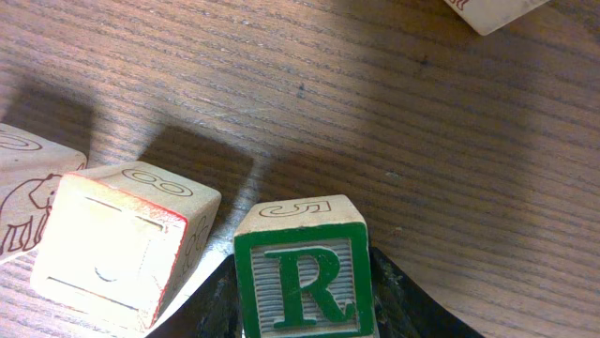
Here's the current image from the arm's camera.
For the cube at (x=129, y=223), give the up-or-down offset from the gripper's boresight in the wrist image. Use metres.
Up 0.032 m

Say the move that gets the fingers lined up with the block at (x=301, y=243). Use metres.
Right 0.001 m and up 0.028 m

For this image, determine the depth of the block at (x=301, y=243). Use metres.
About 0.067 m

Is the cube at (x=129, y=223) left or right of the robot hand?
Left

